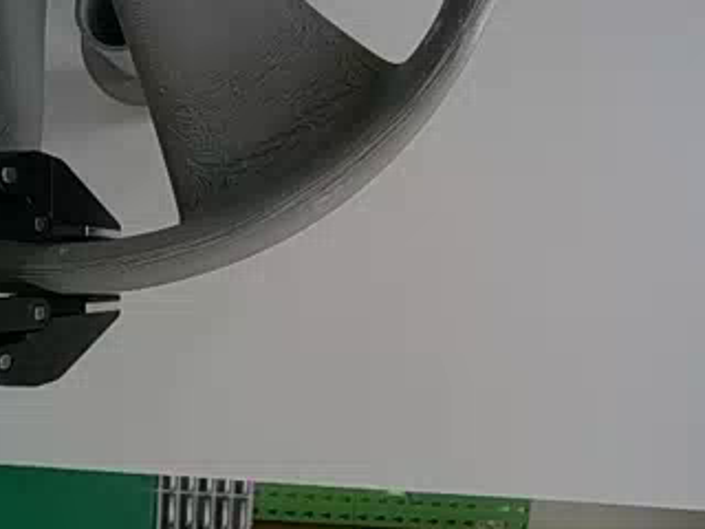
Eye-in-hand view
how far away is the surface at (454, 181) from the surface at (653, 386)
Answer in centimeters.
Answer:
About 22.6 centimeters.
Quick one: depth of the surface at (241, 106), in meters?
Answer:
I'd estimate 0.149 meters.
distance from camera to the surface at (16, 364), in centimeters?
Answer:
Roughly 10.4 centimeters.
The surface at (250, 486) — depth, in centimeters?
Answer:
It's 107.2 centimeters away.
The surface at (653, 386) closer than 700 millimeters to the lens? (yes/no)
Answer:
yes
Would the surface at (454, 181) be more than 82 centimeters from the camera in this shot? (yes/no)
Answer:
no
